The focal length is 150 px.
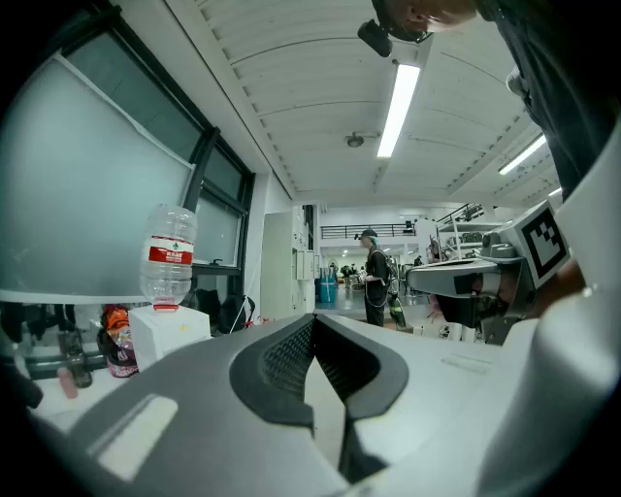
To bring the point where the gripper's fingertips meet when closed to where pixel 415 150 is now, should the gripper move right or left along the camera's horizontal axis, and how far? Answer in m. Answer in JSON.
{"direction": "right", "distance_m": 1.554}

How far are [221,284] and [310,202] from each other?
238.3 cm

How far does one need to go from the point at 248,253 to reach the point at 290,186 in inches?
67.67

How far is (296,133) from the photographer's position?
5.483ft

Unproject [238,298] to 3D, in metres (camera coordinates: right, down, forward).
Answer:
(-0.751, 0.522, 1.333)

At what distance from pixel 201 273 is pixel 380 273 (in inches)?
72.56

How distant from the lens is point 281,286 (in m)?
1.686

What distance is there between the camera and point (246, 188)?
1.976m

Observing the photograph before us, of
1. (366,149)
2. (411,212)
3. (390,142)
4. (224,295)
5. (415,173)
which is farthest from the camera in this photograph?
(411,212)

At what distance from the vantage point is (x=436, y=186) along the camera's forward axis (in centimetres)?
255.2

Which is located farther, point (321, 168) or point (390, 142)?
point (321, 168)

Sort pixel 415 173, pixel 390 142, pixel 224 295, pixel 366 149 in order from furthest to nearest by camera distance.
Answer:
pixel 415 173, pixel 366 149, pixel 224 295, pixel 390 142

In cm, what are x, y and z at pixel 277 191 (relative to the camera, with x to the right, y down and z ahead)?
(-59.6, -93.6, 236.9)

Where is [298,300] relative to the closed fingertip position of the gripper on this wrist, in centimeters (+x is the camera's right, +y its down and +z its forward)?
(-20.5, 67.0, 178.2)

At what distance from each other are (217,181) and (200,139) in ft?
1.695

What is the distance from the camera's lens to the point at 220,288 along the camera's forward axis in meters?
1.608

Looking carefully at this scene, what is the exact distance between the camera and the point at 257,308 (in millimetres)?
1627

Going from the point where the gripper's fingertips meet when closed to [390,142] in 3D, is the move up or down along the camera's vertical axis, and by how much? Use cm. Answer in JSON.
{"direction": "up", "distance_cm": 127.3}

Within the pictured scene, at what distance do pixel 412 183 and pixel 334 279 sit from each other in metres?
2.826

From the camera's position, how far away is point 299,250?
200.5cm

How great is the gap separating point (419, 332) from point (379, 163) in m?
2.882

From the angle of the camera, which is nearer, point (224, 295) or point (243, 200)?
point (224, 295)

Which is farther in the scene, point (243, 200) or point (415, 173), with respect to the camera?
point (415, 173)

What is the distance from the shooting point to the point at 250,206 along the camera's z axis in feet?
6.361

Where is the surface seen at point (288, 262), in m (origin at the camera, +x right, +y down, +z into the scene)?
(-0.291, 0.191, 1.729)

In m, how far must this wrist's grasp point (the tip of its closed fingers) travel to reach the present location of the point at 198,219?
1.572

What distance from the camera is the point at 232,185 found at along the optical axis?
1766 mm
